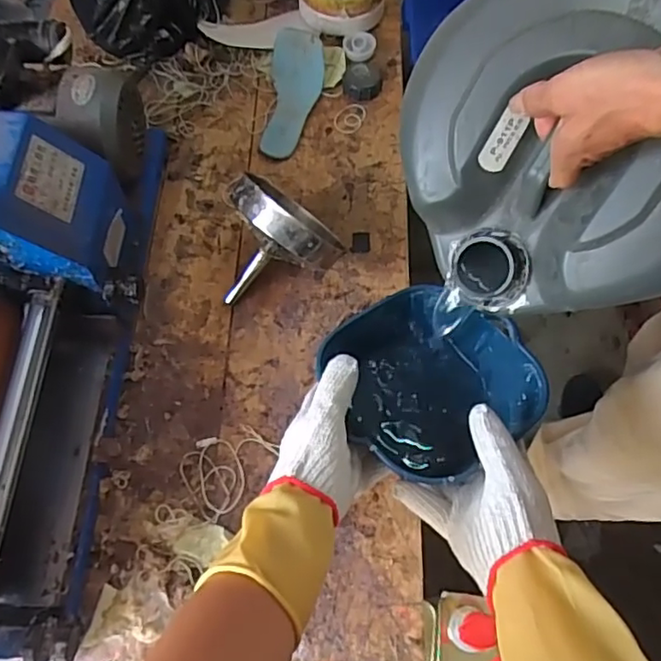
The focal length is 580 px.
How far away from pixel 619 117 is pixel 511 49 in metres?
0.136

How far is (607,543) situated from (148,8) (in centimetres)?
136.4

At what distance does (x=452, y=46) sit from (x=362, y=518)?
0.476 meters

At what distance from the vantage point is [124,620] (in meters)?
0.596

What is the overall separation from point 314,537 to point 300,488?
1.76 inches

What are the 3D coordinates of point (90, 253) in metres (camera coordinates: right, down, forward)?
(-0.253, -0.081, 0.614)

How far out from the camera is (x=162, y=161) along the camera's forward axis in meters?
0.847

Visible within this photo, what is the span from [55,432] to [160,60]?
612 millimetres

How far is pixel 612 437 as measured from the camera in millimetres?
692

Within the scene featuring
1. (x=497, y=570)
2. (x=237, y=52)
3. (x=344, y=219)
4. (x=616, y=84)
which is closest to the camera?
(x=616, y=84)

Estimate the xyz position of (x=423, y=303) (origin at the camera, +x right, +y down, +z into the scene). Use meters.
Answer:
(0.098, -0.028, 0.619)

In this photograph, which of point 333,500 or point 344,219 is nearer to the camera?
point 333,500

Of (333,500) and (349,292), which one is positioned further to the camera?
(349,292)

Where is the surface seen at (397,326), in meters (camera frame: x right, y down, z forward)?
(0.071, -0.004, 0.623)

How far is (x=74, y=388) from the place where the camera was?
0.709 metres

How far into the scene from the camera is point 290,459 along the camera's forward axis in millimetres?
475

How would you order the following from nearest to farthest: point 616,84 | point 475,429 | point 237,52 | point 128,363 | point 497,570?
point 616,84, point 497,570, point 475,429, point 128,363, point 237,52

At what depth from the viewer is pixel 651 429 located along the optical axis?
0.633 m

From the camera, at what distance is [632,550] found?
1273 mm

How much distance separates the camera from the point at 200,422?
0.692 meters

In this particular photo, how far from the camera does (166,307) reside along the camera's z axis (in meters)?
0.755

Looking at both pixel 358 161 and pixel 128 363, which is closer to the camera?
pixel 128 363

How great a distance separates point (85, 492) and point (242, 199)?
1.181 feet
